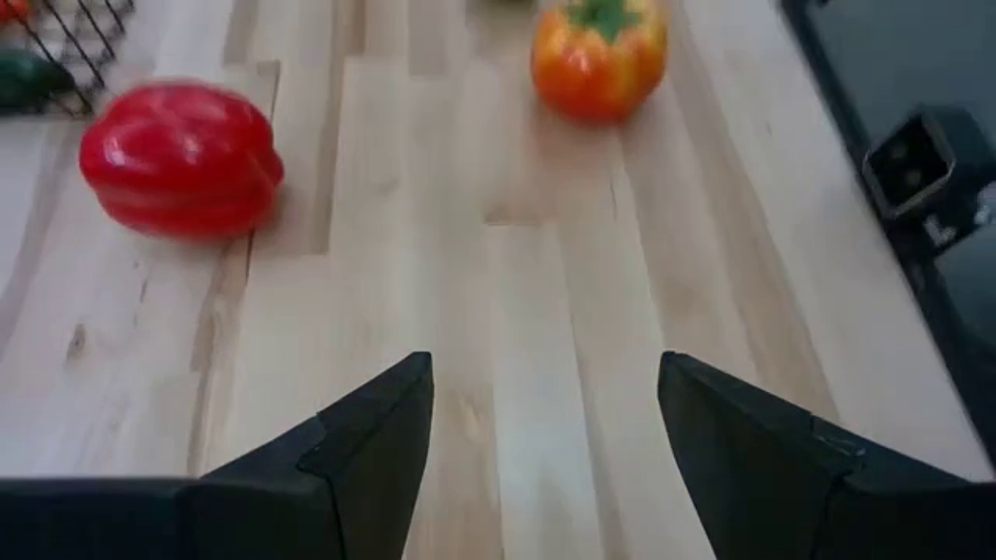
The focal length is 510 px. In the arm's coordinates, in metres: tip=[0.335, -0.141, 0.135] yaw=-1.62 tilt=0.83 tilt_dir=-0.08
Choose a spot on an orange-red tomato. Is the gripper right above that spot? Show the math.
Orange-red tomato: pixel (599, 45)
Spot straight below the gripper: (516, 465)
Offset right in the picture ≈ 0.046 m
Offset up in the picture ≈ 0.206 m
Picture right, in the arm's axes = (cos(yaw), sin(yaw)) = (cos(-1.62), sin(-1.62)) = (-0.049, -0.999)
Picture up, in the arm's axes = (-sin(yaw), cos(yaw)) = (0.999, -0.049)
Move = offset right * picture right + offset up * picture up = 0.046 * (-0.049, -0.999) + 0.206 * (0.999, -0.049) = (0.204, -0.056) m
Target = tip + move = (0.335, -0.141) + (0.204, -0.056) = (0.539, -0.197) m
Length of the move = sqrt(0.204^2 + (-0.056)^2) = 0.212 m
Lined up (within 0.02 m)? 0.212 >= 0.02, so no
